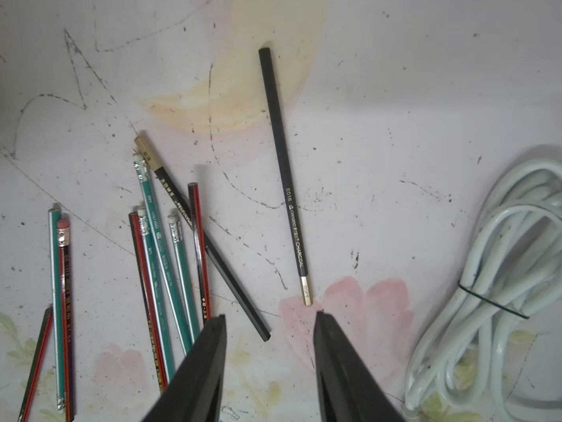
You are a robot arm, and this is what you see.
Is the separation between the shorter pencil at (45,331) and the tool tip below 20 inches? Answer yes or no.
Yes.
